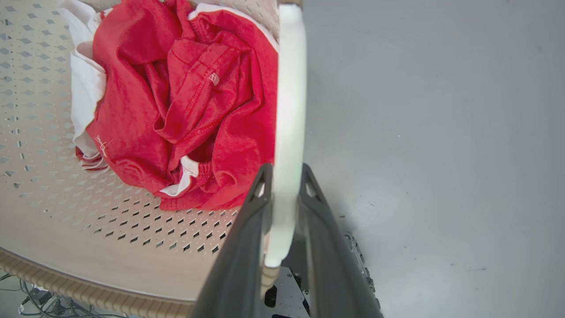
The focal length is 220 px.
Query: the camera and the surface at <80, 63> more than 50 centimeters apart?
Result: No
